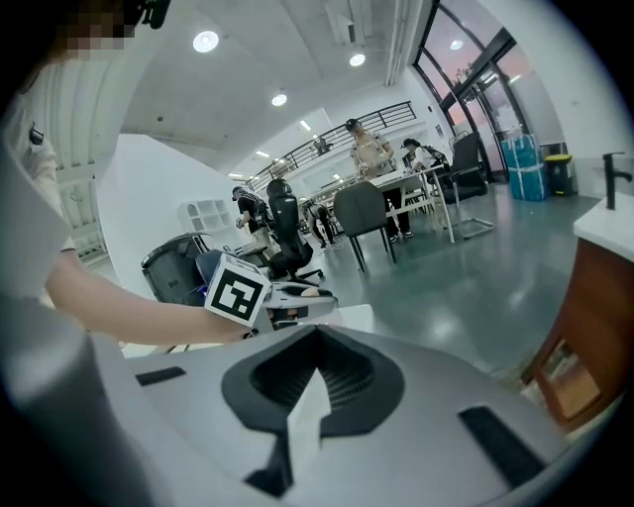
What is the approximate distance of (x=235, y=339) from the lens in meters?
0.17

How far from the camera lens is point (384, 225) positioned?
1.18m

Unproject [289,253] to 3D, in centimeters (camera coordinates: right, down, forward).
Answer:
(-23.4, 3.7, 125.6)

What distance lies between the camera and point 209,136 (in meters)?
4.06

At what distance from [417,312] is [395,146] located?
627.3 centimetres

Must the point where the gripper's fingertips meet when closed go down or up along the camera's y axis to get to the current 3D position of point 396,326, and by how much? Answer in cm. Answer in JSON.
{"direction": "down", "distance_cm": 36.1}

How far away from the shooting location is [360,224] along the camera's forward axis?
119.7cm

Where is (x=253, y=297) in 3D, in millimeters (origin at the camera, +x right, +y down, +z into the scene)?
(-74, 55, 159)

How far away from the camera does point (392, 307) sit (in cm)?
83.6

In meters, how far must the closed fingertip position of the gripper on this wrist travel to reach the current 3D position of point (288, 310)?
0.10

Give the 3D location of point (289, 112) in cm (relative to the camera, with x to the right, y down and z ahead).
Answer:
(-101.7, -511.2, 432.3)

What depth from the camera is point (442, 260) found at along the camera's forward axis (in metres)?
0.99

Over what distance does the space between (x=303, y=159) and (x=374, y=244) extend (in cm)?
468.5

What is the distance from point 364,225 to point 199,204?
9.051 ft

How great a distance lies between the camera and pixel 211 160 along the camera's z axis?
16.143 ft

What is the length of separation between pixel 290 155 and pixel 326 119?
6.681 feet

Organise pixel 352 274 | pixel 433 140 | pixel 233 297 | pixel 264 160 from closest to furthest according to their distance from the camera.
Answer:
pixel 233 297 < pixel 352 274 < pixel 433 140 < pixel 264 160

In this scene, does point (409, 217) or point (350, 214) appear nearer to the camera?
point (350, 214)

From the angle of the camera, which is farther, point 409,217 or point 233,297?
point 409,217

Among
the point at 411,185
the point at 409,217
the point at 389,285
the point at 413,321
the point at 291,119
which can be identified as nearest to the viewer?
the point at 413,321

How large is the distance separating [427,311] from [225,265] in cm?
93.9

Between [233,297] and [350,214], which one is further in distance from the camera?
[350,214]

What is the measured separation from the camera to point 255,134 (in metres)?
4.82

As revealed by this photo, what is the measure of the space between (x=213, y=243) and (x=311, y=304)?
5.149 feet

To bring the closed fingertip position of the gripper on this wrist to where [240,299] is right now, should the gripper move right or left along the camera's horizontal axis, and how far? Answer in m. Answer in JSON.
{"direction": "left", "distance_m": 0.081}

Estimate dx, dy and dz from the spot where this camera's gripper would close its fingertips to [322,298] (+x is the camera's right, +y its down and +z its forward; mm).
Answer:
(15, 25, 123)

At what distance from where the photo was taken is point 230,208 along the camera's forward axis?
9.608 feet
